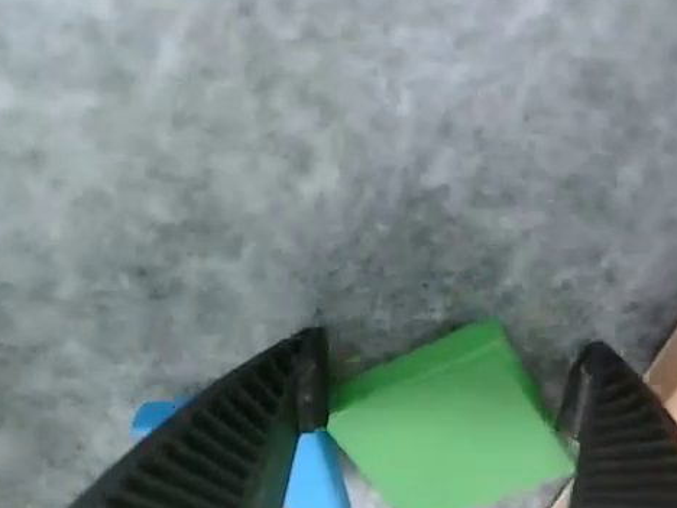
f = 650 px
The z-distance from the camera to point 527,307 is 4.5 in.
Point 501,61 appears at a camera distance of 3.6 in.
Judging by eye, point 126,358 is 4.9 in from the camera.
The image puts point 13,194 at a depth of 4.2 in.
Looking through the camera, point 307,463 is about 4.7 in away.
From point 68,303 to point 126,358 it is 0.6 in.
